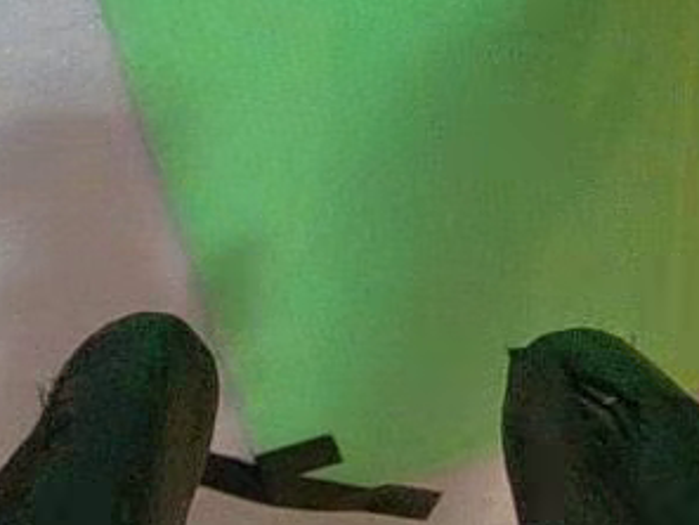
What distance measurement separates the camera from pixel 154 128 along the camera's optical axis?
0.886 feet

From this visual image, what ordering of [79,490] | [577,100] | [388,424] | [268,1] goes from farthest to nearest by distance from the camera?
[388,424]
[577,100]
[268,1]
[79,490]

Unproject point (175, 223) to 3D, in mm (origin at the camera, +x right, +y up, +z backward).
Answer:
(-52, 12, -287)

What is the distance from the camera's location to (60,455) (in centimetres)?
7.3

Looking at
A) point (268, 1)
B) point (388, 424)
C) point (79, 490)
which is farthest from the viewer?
point (388, 424)

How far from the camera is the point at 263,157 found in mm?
283

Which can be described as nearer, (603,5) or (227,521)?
(603,5)

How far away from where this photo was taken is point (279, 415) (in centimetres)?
33.8

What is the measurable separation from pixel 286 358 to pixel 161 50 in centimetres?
11.5

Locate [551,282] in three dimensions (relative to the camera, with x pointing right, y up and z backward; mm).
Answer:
(68, -7, -334)

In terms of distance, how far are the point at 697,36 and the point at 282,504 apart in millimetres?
214

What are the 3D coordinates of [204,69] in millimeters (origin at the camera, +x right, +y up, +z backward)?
(-40, 53, -264)

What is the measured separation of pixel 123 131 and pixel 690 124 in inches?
6.88

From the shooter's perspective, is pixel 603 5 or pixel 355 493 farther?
pixel 355 493

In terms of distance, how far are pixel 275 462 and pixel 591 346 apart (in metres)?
0.27

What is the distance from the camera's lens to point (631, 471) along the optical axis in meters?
0.07

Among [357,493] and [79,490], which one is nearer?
[79,490]

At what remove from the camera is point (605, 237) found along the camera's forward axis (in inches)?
12.97

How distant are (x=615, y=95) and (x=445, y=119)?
0.05 m

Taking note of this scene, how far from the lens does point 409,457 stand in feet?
1.20

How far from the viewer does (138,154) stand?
0.27 m

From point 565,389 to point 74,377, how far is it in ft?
0.14

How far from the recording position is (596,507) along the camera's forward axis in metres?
0.08
